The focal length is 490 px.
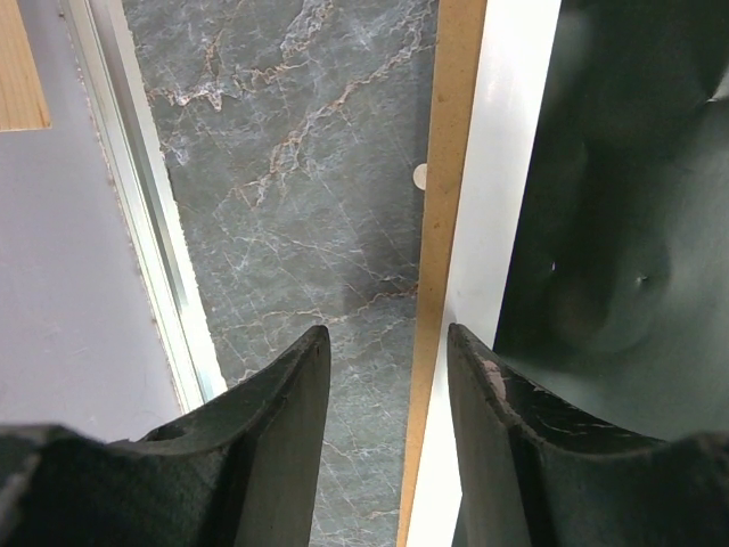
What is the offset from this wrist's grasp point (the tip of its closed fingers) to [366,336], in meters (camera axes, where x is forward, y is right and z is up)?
(0.019, -0.006, -0.002)

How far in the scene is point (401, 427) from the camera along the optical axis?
0.175 m

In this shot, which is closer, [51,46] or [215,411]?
[215,411]

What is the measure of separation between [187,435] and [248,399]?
0.062ft

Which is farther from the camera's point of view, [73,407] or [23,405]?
[73,407]

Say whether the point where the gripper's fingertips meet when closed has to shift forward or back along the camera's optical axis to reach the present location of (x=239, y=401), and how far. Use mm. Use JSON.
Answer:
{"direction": "back", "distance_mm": 59}

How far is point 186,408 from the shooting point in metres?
0.296

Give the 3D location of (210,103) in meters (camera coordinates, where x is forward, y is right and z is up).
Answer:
(0.162, -0.050, 0.055)

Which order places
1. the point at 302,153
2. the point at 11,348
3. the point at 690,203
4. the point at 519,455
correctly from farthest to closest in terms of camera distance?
1. the point at 11,348
2. the point at 302,153
3. the point at 690,203
4. the point at 519,455

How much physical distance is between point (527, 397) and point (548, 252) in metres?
0.058

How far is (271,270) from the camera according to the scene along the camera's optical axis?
0.573ft

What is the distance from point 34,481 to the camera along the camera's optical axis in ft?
0.109

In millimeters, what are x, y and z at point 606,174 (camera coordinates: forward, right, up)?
(122, 62, 25)

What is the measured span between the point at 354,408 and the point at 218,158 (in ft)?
0.327

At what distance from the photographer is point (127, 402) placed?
0.877 feet

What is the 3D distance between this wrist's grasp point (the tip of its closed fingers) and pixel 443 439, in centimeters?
4.8

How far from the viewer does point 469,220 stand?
0.137 metres

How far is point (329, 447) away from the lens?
0.192 metres

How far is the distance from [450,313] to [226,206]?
0.280ft

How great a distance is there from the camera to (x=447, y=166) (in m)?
0.134

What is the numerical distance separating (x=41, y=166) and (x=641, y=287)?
0.245m

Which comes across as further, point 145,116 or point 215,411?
point 145,116

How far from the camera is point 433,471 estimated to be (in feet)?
0.575

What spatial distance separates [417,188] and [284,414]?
82 millimetres

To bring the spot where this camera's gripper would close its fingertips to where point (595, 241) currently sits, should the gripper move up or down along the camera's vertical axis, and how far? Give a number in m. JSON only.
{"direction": "up", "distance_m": 0.028}

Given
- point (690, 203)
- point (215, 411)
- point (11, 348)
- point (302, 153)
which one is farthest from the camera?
point (11, 348)

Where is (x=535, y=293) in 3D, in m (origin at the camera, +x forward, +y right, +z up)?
(0.139, 0.050, -0.006)
